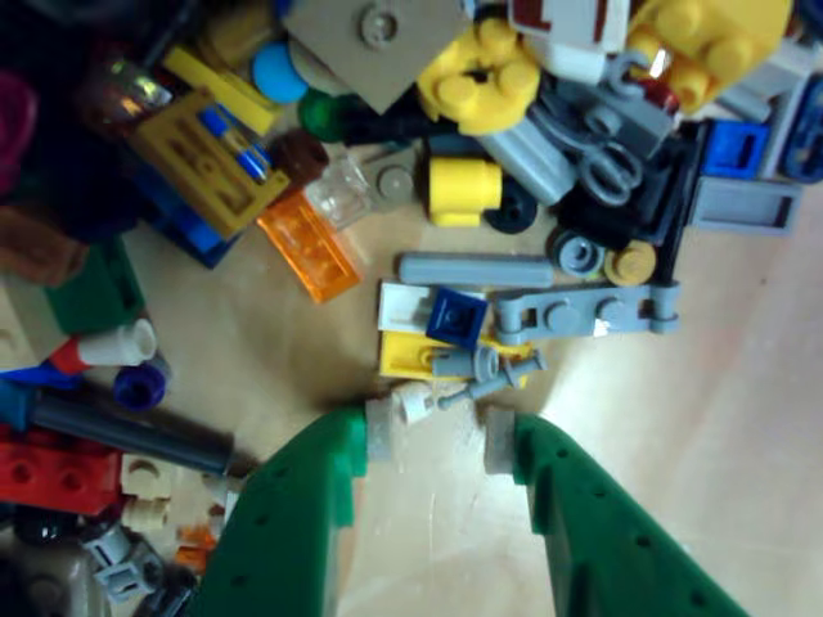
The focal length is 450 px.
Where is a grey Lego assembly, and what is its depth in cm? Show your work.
Pixel: (605, 309)
Edges: (495, 319), (674, 305)
Size in pixels = √((674 - 495)² + (319 - 305)²) = 180 px
Actual size ≈ 3.3 cm
Distance from the camera = focal length × actual size / size in pixels = 450 × 3.3 / 180 = 8.2 cm
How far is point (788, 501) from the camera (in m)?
0.10
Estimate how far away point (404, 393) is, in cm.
9.4
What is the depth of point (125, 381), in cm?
8.9
